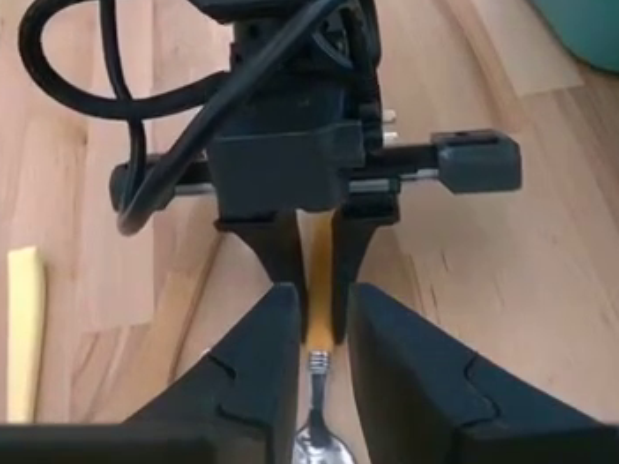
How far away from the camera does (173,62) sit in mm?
404

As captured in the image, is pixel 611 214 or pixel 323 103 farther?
pixel 611 214

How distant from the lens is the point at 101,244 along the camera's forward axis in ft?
1.110

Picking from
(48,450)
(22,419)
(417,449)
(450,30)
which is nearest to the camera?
(48,450)

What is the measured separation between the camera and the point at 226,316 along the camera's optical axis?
1.013 ft

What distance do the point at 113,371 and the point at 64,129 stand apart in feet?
0.590

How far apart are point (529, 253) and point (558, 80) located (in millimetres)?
123

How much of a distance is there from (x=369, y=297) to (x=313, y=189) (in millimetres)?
108

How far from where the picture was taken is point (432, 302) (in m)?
0.302

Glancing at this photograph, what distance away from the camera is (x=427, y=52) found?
38.2 centimetres

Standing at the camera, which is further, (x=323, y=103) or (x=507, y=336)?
(x=507, y=336)

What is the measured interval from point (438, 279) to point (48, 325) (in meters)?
0.217

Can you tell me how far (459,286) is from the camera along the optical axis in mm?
304

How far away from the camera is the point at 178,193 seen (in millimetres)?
271

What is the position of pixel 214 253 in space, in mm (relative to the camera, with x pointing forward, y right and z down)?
(327, -55, 12)

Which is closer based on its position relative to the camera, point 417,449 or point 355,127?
point 417,449

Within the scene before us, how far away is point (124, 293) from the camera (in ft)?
1.053

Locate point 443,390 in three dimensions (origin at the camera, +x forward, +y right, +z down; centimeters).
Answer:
(6.7, 1.5, 1.8)

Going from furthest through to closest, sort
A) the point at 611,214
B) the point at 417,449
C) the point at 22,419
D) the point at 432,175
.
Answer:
the point at 611,214, the point at 22,419, the point at 432,175, the point at 417,449

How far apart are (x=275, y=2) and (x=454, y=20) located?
26.4 centimetres

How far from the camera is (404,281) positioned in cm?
30.8

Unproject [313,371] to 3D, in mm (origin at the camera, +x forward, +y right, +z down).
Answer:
(286, 1, 68)

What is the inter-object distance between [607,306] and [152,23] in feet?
1.173
